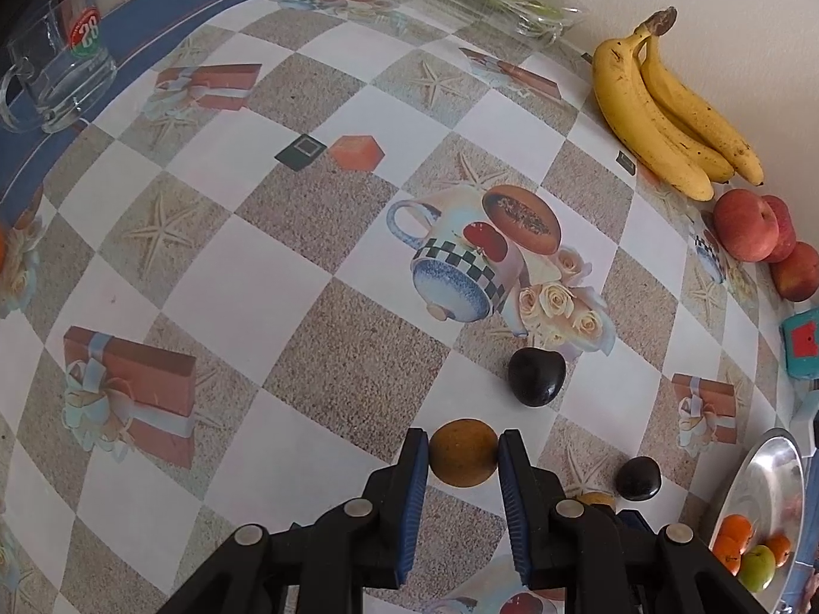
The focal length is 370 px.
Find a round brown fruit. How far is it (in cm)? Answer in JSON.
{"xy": [465, 452], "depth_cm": 12.3}
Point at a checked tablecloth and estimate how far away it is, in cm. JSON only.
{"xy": [310, 256], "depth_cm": 16.1}
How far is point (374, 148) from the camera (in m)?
0.183
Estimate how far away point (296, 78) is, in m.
0.175
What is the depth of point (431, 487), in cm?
15.7
